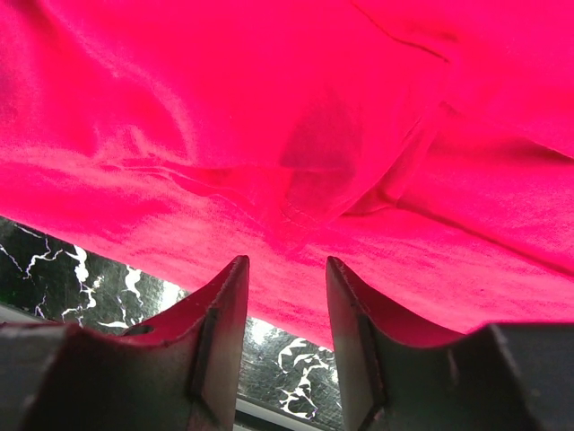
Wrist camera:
Does the magenta cloth at (x=269, y=108) sit beyond the 8.9 inches mark from the camera?
[A] Yes
[B] No
[B]
How much distance separates the camera from point (x=559, y=40)?
[A] 4.2 inches
[B] 23.6 inches
[C] 13.3 inches
[D] 7.5 inches
[A]
Depth estimate for point (x=545, y=131), please.
[A] 4.8 inches
[B] 2.8 inches
[A]
Give me the depth of point (x=320, y=187).
[A] 10.4 inches
[B] 20.7 inches
[C] 5.2 inches
[D] 2.6 inches
[C]
